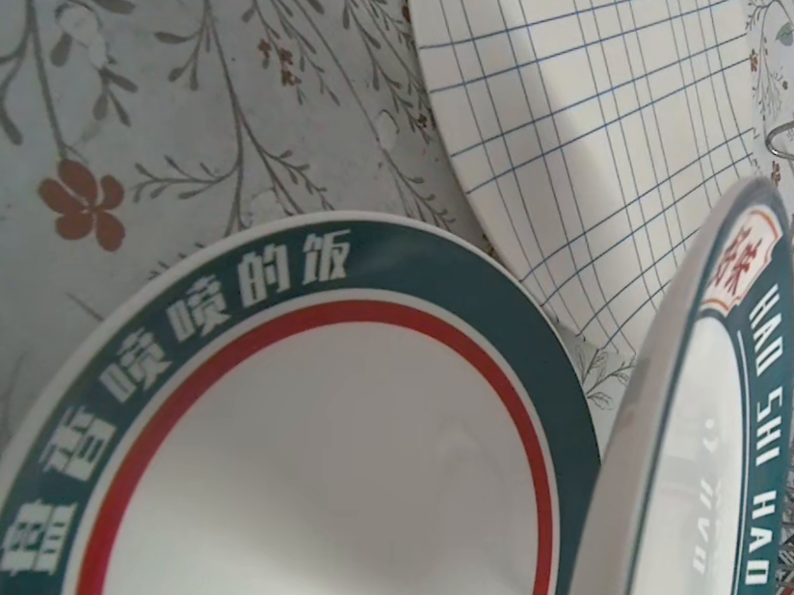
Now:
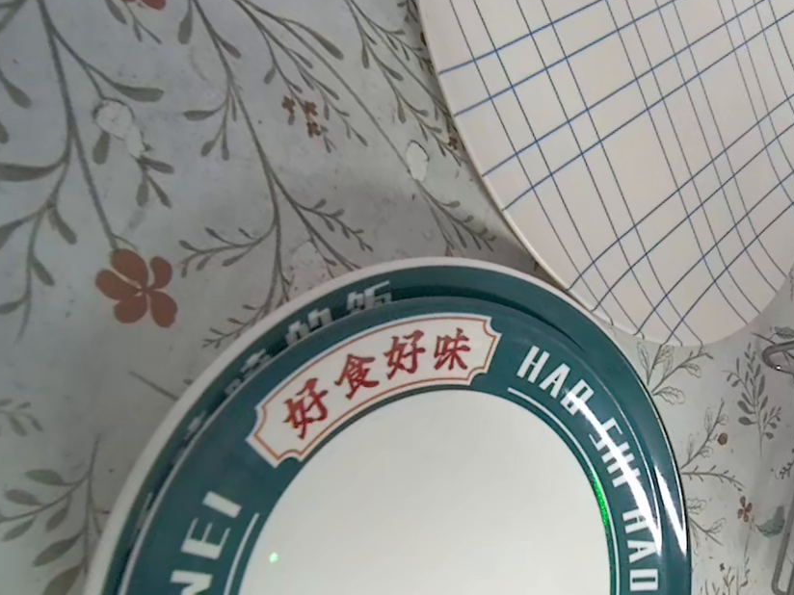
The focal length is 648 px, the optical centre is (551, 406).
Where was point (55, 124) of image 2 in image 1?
[12, 15]
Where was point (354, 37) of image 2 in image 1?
out of view
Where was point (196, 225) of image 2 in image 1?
[154, 151]
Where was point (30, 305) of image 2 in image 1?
out of view
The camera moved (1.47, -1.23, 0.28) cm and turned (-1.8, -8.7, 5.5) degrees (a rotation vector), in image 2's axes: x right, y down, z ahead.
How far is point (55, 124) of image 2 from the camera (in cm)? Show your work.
Same point in image 1: (12, 15)
Lens distortion: small, but non-square pixels can throw off triangulation
Depth ≈ 15.6 cm
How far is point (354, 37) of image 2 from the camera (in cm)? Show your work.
Same point in image 1: out of view, so can't triangulate
Depth ≈ 20.4 cm
